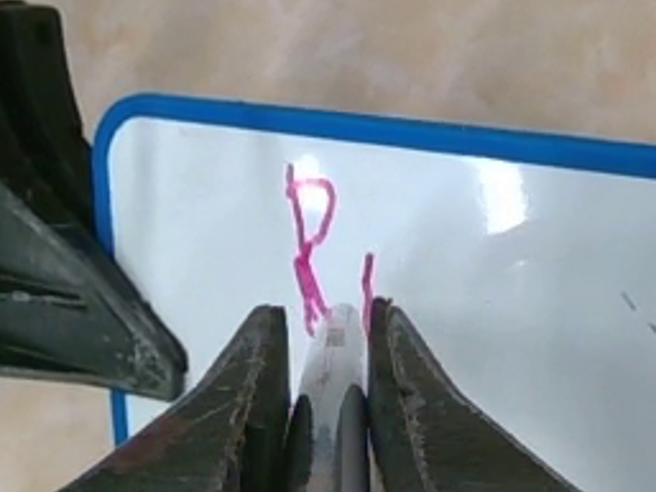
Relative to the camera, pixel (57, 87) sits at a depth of 11.9 in.
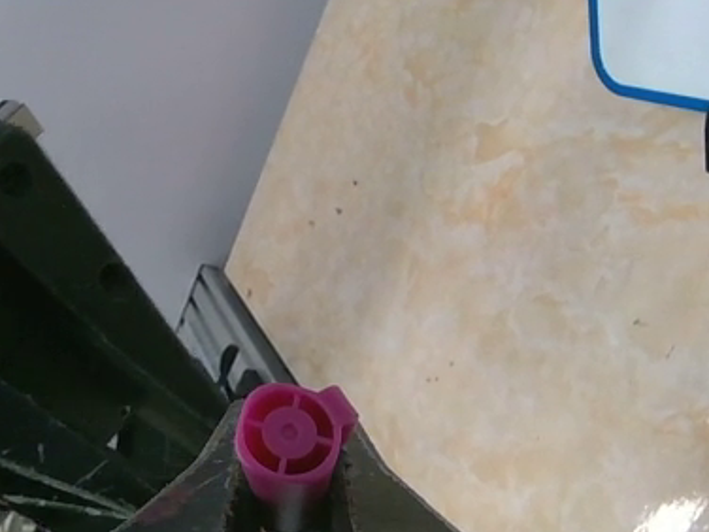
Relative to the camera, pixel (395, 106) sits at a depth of 23.2 in.
